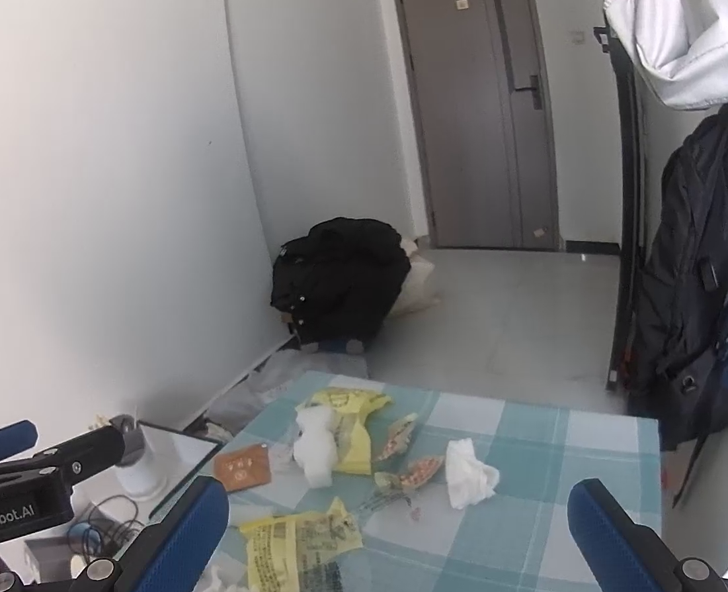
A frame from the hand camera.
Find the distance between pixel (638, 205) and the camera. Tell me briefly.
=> Somewhere near 0.805 meters.
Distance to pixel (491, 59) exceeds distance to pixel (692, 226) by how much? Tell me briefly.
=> 1.715 meters farther.
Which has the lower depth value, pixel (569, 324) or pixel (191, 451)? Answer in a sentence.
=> Pixel (191, 451) is closest.
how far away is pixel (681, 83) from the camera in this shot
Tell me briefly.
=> 0.293 meters.
